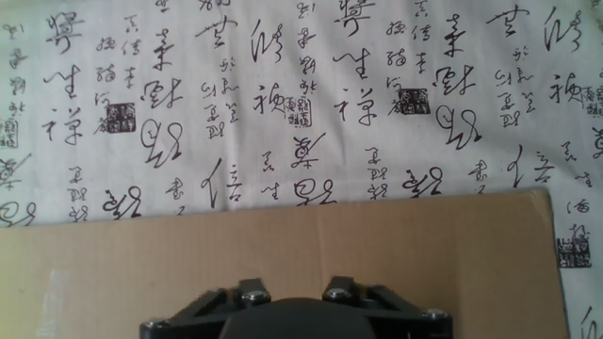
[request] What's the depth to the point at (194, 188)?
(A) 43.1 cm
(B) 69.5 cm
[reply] (A) 43.1 cm
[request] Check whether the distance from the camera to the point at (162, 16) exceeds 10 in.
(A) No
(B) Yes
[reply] (B) Yes
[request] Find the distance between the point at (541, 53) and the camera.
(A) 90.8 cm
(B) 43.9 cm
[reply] (B) 43.9 cm
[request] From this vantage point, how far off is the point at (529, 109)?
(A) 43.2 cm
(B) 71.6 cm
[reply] (A) 43.2 cm
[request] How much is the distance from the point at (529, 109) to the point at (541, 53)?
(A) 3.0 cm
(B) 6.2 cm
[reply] (B) 6.2 cm
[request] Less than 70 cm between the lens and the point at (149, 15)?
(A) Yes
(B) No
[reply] (A) Yes
